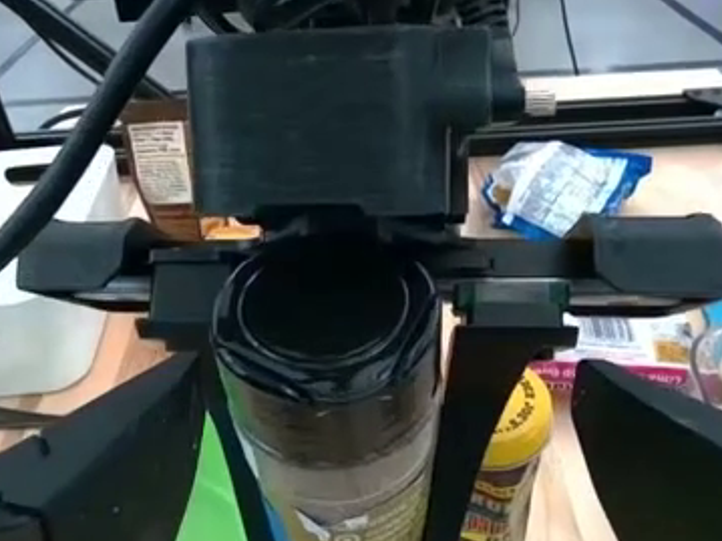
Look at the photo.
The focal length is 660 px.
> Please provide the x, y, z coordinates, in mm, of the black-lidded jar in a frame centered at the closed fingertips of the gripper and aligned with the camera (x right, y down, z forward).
-12, -8, 14
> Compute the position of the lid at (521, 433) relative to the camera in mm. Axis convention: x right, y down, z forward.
69, 58, 238
